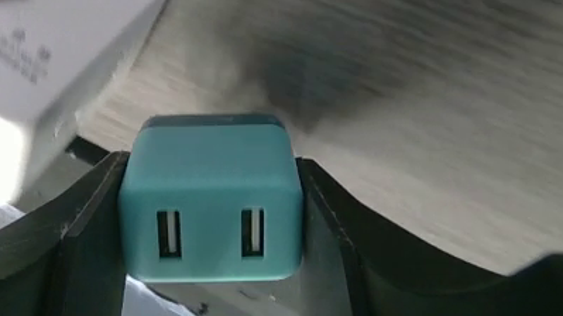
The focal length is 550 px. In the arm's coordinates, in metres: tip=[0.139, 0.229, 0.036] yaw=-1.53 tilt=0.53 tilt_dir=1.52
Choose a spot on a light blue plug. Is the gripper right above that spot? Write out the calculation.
Light blue plug: pixel (212, 196)
Where the gripper would land: (256, 107)
Error right in the picture ≈ 0.012 m, after correcting for the viewing angle (in raw pixels, the point is left of the landing spot)
Error up in the picture ≈ 0.023 m, after correcting for the viewing angle (in raw pixels, the point is below the landing spot)
Picture right, in the arm's axes = (cos(yaw), sin(yaw)) = (cos(-1.53), sin(-1.53)) = (0.041, -0.999)
Picture up, in the arm's axes = (-sin(yaw), cos(yaw)) = (0.999, 0.041)
Move = error right × picture right + error up × picture up = 0.012 × (0.041, -0.999) + 0.023 × (0.999, 0.041) = (0.023, -0.011) m
Goal = tip + move = (0.139, 0.229) + (0.023, -0.011) = (0.162, 0.218) m
Distance to move = √(0.023² + (-0.011)²) = 0.025 m
Lined up (within 0.02 m)? 0.025 ≥ 0.02, so no
